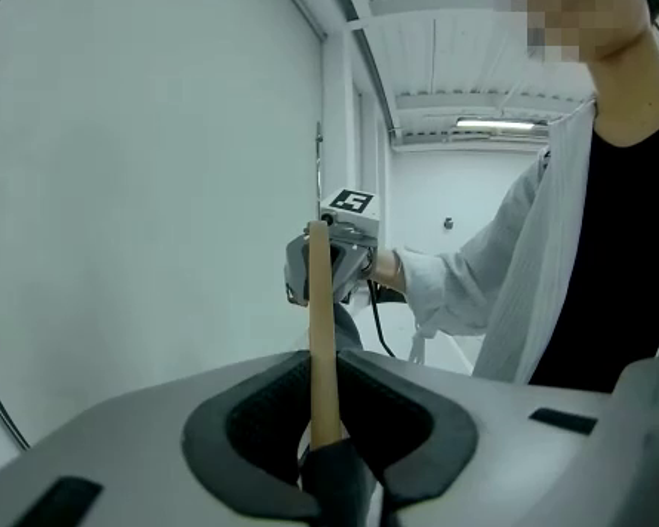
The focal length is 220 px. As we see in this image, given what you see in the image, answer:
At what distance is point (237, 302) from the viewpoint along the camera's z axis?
82.8 cm

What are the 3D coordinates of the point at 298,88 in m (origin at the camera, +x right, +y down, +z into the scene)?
(-0.172, -0.997, 1.044)

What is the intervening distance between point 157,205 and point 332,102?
4.509ft

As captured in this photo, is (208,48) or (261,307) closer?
(208,48)

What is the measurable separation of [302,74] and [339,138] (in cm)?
47.5

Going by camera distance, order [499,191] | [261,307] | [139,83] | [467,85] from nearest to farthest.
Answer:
[139,83] → [261,307] → [467,85] → [499,191]

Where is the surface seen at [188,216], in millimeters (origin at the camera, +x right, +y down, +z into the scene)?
(-414, -132, 580)

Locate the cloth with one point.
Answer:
(345,495)

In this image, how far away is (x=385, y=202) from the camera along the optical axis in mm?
2960

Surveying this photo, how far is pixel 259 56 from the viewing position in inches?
28.04

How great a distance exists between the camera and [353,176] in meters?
1.529

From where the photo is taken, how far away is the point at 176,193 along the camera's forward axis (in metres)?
0.530

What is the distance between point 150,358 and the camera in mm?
495

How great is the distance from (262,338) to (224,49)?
47.55 inches

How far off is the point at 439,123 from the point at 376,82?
1.874 meters

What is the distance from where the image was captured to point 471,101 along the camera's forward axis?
8.043 feet

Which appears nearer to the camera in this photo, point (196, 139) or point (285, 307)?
point (196, 139)

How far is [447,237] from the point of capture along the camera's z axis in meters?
4.012
